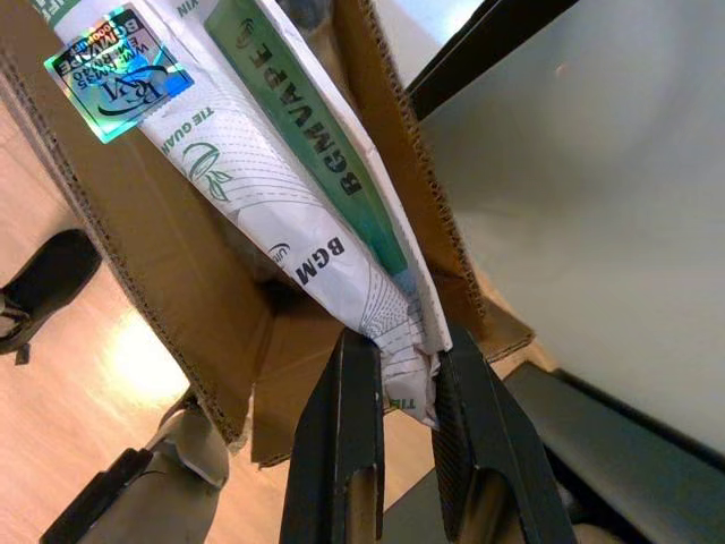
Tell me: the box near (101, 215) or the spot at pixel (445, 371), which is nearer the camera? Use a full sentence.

In this photo, of the box near (101, 215) and the spot at pixel (445, 371), the one closer to the camera is the spot at pixel (445, 371).

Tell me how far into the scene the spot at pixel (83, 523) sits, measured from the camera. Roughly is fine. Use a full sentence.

Measured from the camera, the spot at pixel (83, 523) is 26 centimetres away.

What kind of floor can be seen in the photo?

It is a light, wood-toned floor with a shiny finish.

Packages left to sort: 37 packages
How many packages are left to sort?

There are 37 packages left to sort.

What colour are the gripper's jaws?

The gripper's jaws are black.

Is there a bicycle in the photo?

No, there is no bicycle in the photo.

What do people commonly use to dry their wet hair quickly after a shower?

A hair dryer

